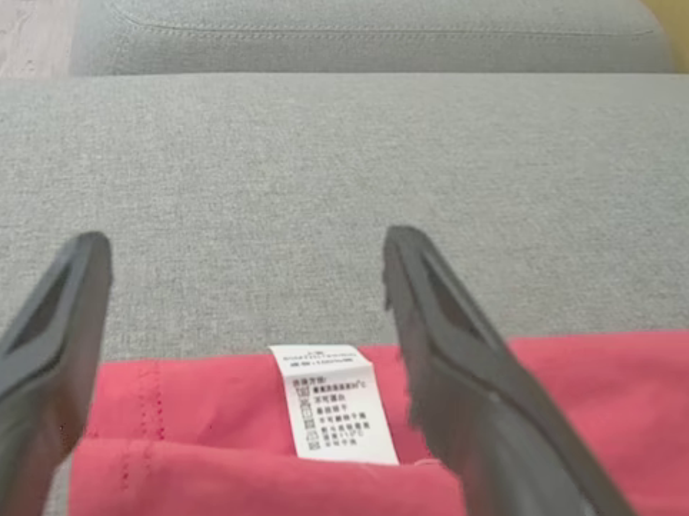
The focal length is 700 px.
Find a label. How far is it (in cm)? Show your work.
Location: (333, 405)
Endpoints: (288, 416), (378, 394)
Size in the image = √((378 − 288)² + (416 − 394)²) = 93 px
Real size ≈ 2.5 cm
Depth = focal length × real size / size in the image = 700 × 2.5 / 93 = 18.8 cm
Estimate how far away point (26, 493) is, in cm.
7.1
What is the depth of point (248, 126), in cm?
35.9
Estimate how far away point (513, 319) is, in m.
0.245
